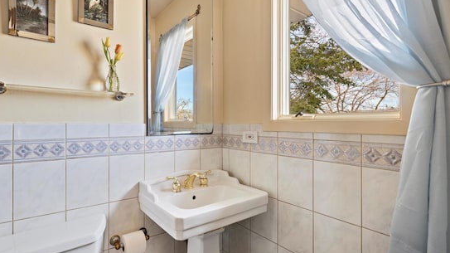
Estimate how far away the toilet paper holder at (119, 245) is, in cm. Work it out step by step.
Opposite edges: (110, 245), (148, 234)
Real span ≈ 21.1 cm
Span in pixels = √((148 − 110)² + (245 − 234)²) = 40 px
Focal length ≈ 220 px
Depth = focal length × real span / span in pixels = 220 × 21.1 / 40 = 116.0 cm
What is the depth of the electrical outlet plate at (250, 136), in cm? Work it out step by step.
Opposite edges: (242, 137), (258, 137)
Real span ≈ 10.2 cm
Span in pixels = 258 − 242 = 16 px
Depth = focal length × real span / span in pixels = 220 × 10.2 / 16 = 140.2 cm
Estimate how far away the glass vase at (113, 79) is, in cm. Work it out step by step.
Opposite edges: (113, 64), (113, 92)
Real span ≈ 14.6 cm
Span in pixels = 92 − 64 = 28 px
Depth = focal length × real span / span in pixels = 220 × 14.6 / 28 = 114.7 cm
